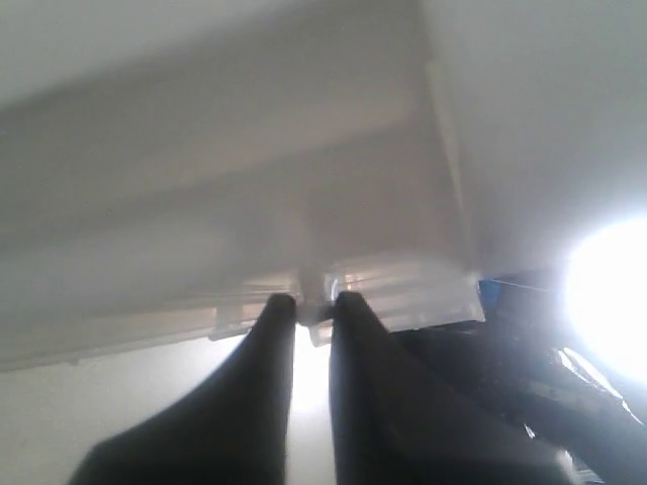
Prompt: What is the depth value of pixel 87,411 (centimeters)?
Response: about 27.2 centimeters

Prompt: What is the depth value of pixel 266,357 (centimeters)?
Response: about 8.7 centimeters

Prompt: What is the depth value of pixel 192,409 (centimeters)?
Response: about 6.9 centimeters

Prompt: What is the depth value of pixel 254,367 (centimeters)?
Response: about 8.3 centimeters

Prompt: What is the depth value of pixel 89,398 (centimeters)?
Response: about 27.4 centimeters

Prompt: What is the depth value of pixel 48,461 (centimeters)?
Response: about 24.2 centimeters

